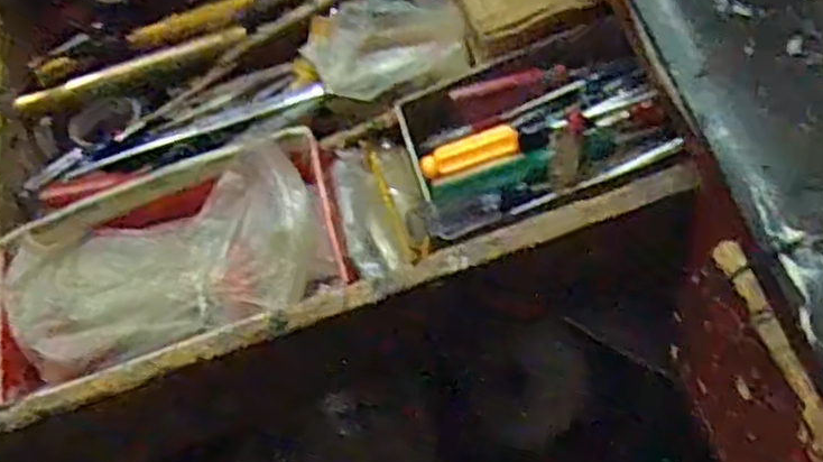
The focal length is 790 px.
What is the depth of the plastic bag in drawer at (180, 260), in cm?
47.2
